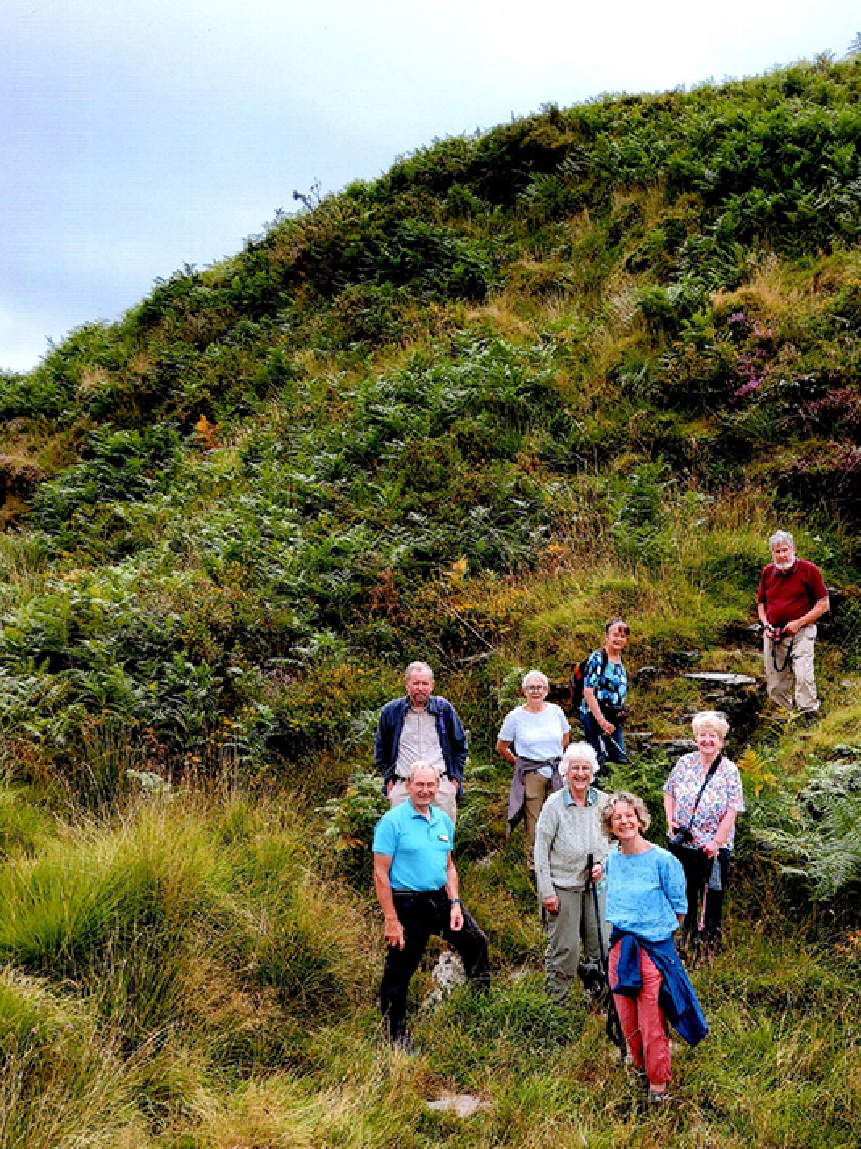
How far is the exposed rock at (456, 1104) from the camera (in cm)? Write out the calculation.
Endpoints: (431, 1100), (483, 1110)
Real span ≈ 27.6 cm
Apparent span = √((483 − 431)² + (1110 − 1100)²) = 53 px
Focal length ≈ 860 px
Depth = focal length × real span ÷ apparent span = 860 × 27.6 ÷ 53 = 447.8 cm
